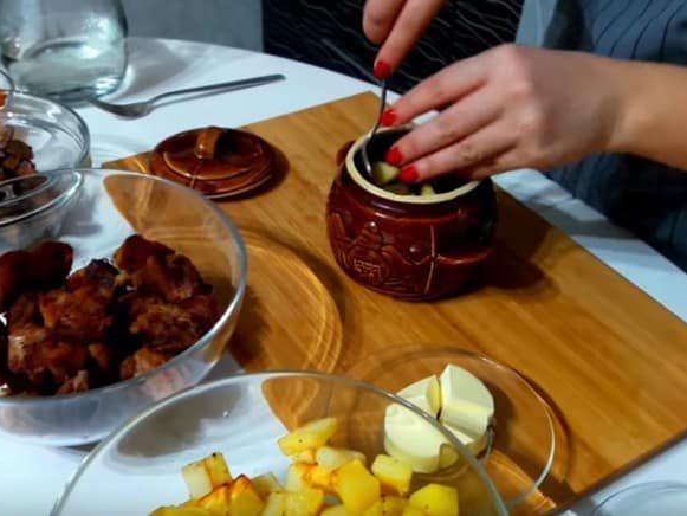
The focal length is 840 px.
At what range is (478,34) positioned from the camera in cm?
192

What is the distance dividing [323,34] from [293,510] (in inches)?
80.5

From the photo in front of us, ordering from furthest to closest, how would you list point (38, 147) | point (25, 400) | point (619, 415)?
point (38, 147), point (619, 415), point (25, 400)

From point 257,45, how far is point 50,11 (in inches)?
59.7

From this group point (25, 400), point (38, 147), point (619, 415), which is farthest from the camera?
point (38, 147)

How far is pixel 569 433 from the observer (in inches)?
27.1

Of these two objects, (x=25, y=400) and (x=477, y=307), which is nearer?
(x=25, y=400)

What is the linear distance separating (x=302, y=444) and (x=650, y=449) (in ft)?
0.92

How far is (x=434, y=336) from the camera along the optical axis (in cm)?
79

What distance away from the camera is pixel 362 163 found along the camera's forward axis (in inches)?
31.7

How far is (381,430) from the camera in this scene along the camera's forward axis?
640mm

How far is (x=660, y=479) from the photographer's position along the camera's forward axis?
65cm

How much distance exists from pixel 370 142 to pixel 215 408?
0.32m

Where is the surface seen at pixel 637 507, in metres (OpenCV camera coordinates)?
(0.22, 0.19, 0.63)

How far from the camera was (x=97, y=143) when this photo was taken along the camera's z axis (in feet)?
3.39

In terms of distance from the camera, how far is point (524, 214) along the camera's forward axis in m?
0.93

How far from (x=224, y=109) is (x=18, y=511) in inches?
24.4

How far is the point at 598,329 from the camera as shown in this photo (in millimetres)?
789

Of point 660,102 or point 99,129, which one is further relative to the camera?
point 99,129

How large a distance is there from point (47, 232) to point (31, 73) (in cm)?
35

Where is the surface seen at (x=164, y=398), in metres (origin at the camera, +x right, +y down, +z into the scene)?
(-0.13, 0.10, 0.63)

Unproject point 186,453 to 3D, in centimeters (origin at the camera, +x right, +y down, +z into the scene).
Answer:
(-12, 15, 64)
